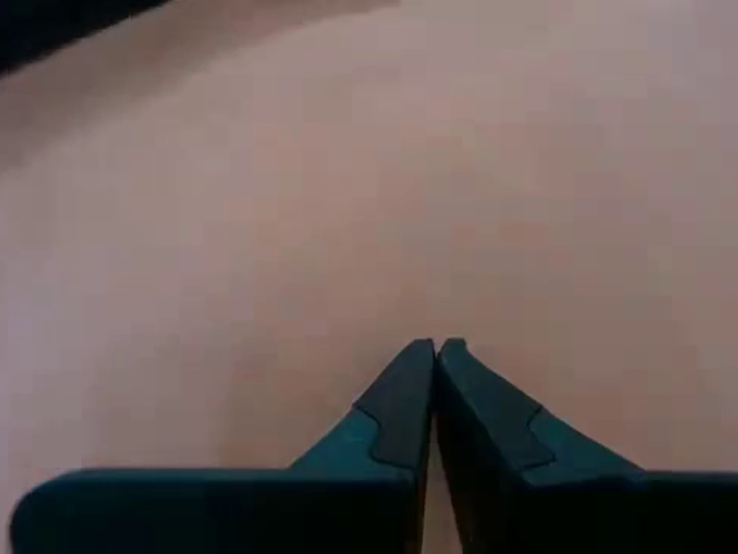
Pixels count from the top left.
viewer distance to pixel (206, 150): 12.0 cm
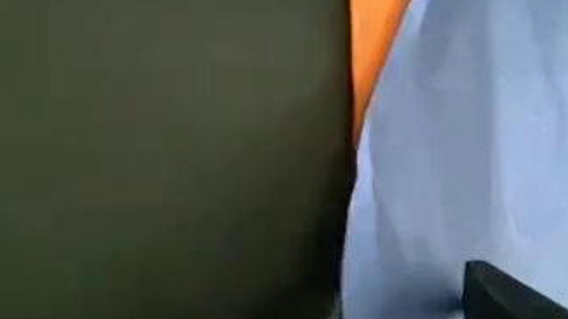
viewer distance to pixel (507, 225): 12.4 cm
